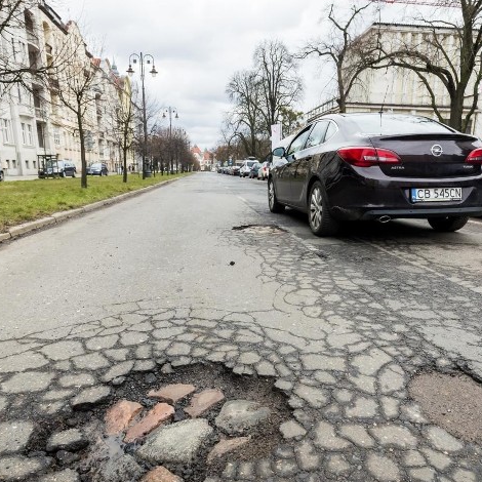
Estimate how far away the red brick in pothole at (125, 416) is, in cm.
187.4
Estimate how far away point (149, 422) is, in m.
1.832
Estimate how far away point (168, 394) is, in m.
2.055
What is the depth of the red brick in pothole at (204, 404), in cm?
197.9
